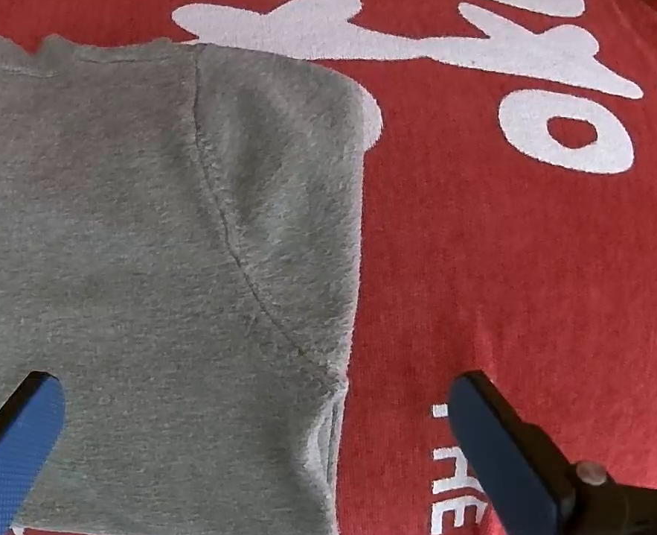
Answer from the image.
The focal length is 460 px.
how far behind the surface at (x=149, y=217), depth-wise, is the surface at (x=596, y=314)?
Answer: 6.5 cm
Guess how far the surface at (x=233, y=493) is from the lens.
Answer: 20.2 cm
Give me the range from the camera to the surface at (x=262, y=322).
Answer: 20.5 cm
In terms of depth, which comes first from the camera: the surface at (x=257, y=53) or the surface at (x=510, y=27)?
Answer: the surface at (x=257, y=53)
does the surface at (x=364, y=491) sit further than 16 cm away from the lens
Answer: yes
Using depth, how far is the surface at (x=257, y=53) from the surface at (x=596, y=314)?
Answer: 26.5 cm
